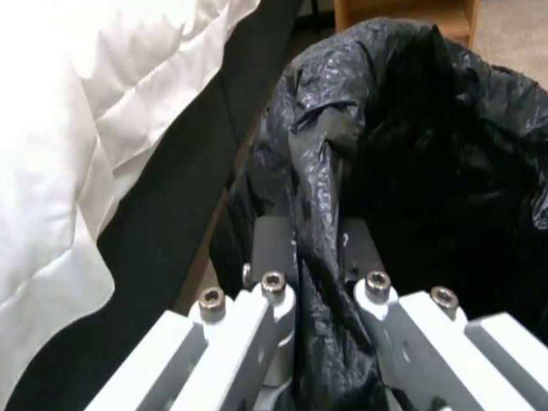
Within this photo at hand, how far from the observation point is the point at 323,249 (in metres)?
0.095

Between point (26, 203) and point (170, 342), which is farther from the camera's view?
point (26, 203)

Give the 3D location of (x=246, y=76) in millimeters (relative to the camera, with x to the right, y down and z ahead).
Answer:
(-50, -173, 549)

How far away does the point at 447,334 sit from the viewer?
7.3 centimetres

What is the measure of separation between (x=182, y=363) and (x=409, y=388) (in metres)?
0.061

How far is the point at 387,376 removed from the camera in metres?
0.090

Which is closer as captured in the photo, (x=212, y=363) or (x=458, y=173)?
(x=212, y=363)

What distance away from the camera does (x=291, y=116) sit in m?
0.127

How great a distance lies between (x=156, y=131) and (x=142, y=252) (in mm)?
93

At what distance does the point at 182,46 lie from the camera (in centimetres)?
28.3

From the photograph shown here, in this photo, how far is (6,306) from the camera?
13.5 cm

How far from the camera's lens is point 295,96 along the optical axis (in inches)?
4.94

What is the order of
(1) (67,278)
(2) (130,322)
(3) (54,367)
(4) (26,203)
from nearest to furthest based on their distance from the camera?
1. (4) (26,203)
2. (1) (67,278)
3. (3) (54,367)
4. (2) (130,322)

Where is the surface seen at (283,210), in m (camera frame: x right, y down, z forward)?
(0.004, 0.002, 0.129)

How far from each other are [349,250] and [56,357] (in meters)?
0.225

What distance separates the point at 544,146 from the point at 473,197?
37 mm

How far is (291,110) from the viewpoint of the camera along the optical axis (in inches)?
5.03

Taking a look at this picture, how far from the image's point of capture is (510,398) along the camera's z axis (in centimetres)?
6.0

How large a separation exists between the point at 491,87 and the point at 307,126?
11.6 centimetres

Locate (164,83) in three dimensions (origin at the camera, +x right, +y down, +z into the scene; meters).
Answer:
(-0.096, -0.080, 0.270)

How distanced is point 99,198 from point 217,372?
0.174 m

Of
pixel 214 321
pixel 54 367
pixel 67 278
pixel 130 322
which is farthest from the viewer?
pixel 130 322
